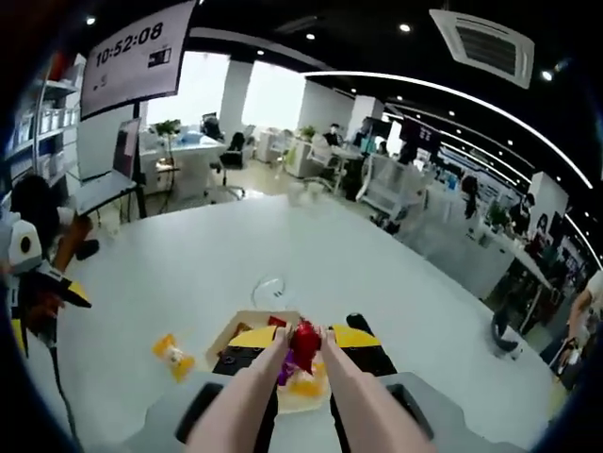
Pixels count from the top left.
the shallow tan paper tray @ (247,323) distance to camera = 0.34 metres
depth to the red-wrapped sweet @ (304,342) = 0.11 metres
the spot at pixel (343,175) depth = 3.89 metres
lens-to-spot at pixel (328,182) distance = 3.90 metres
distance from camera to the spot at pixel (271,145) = 4.19 metres
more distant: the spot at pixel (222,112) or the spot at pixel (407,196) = the spot at pixel (222,112)
